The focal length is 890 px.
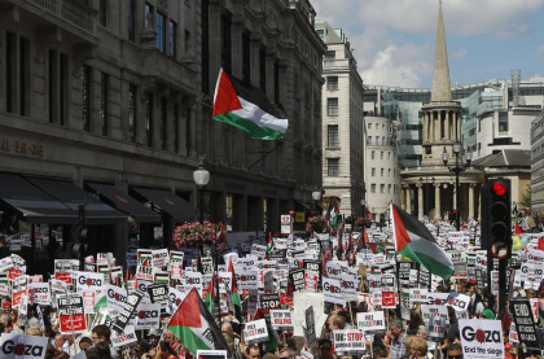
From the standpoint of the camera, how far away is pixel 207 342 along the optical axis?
12.0 metres

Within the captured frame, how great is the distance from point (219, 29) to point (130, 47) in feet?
52.2

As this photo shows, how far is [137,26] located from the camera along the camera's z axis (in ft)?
133

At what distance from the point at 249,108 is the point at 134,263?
786cm

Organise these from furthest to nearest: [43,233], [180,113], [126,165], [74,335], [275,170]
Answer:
1. [275,170]
2. [180,113]
3. [126,165]
4. [43,233]
5. [74,335]

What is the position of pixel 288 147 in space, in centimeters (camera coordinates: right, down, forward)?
(137, -270, 7454)

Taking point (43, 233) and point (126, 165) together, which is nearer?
point (43, 233)

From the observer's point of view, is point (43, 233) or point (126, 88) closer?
point (43, 233)

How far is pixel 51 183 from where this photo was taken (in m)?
31.8

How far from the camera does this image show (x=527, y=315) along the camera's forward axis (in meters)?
13.6

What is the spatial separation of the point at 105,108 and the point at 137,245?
22.3 feet

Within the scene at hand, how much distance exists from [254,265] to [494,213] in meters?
9.52

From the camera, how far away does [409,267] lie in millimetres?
27454

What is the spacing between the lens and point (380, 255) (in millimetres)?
28386

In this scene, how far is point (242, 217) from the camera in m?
61.2

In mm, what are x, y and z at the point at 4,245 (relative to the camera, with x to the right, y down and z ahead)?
(-8675, 2158, 29128)

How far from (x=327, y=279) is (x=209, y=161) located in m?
34.3

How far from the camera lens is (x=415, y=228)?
58.0ft

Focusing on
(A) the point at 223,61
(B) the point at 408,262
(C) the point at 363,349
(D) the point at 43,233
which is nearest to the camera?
(C) the point at 363,349

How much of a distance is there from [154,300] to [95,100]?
62.1 feet

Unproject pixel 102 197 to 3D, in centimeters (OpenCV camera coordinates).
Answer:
(-680, 75, 3608)

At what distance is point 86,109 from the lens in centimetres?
3552

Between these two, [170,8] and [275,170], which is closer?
[170,8]
